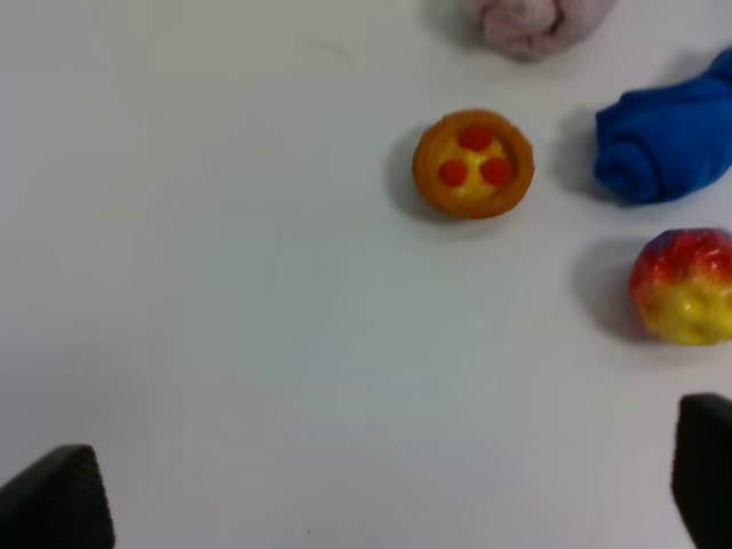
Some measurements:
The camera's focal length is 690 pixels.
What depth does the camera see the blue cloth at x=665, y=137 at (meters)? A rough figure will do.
0.39
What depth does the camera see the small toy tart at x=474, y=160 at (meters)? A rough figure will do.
0.42
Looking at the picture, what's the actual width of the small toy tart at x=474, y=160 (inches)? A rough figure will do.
3
